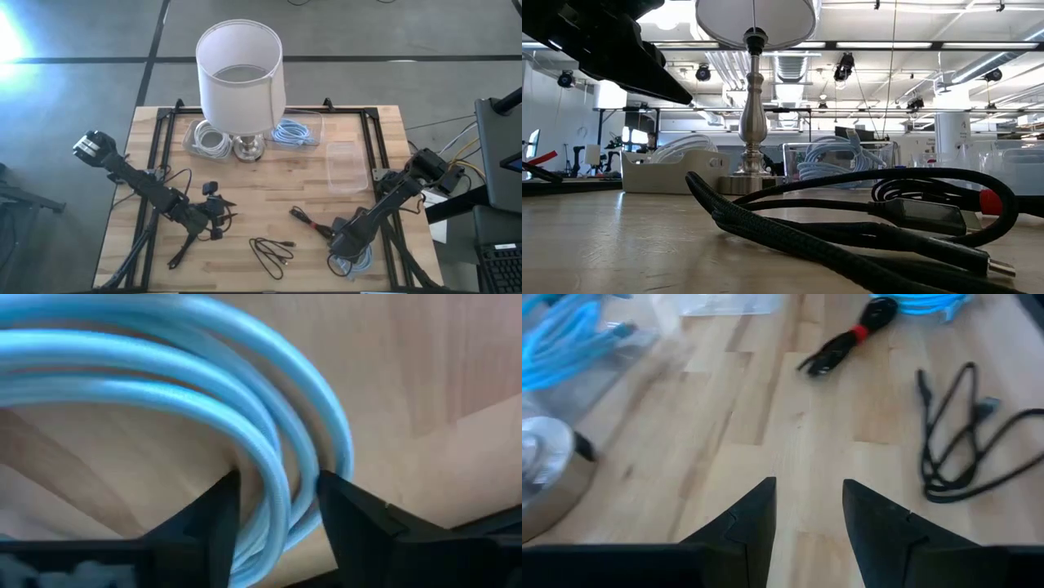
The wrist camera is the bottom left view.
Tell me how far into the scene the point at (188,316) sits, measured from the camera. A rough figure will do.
Approx. 68 millimetres

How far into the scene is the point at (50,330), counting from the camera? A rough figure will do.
Approx. 63 millimetres

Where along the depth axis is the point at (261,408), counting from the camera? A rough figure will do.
Approx. 85 millimetres

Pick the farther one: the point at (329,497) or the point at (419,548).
The point at (329,497)

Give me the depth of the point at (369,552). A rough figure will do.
Approx. 71 millimetres

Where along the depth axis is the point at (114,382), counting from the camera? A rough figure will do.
Approx. 71 millimetres

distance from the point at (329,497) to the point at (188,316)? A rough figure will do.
Approx. 73 millimetres

